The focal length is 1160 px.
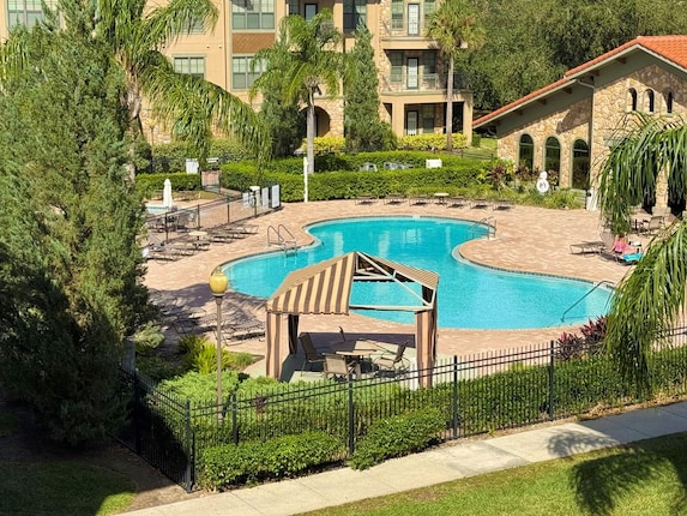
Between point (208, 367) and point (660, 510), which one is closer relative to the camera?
point (660, 510)

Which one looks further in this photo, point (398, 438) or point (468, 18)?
point (468, 18)

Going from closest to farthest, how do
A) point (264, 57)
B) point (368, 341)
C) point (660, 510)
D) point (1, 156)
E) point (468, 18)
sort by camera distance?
point (660, 510), point (1, 156), point (368, 341), point (264, 57), point (468, 18)

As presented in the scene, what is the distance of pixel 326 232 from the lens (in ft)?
130

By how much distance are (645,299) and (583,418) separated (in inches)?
302

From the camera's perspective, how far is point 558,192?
4344 centimetres

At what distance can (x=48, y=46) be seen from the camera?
19575 millimetres

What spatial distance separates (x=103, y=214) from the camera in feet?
55.8

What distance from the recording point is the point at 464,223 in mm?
40630

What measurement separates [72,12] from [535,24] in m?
43.5

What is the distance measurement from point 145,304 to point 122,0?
246 inches

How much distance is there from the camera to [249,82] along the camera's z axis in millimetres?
54041

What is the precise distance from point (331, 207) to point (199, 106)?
20.8m

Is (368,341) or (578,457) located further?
(368,341)

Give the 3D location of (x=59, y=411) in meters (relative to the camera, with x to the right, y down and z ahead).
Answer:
(-4.09, 2.20, 16.69)

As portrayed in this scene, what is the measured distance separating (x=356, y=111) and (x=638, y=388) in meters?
39.5

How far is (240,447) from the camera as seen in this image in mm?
16290

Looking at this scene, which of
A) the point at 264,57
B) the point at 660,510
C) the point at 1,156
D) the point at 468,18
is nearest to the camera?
the point at 660,510

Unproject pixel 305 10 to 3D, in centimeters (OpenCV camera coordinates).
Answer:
(-187, -1209, 5668)

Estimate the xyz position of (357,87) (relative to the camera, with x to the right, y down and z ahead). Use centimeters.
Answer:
(65, -771, 5243)

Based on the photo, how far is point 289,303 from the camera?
19.7 metres

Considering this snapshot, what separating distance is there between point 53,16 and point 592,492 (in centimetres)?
1139

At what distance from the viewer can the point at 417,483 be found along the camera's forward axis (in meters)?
16.3
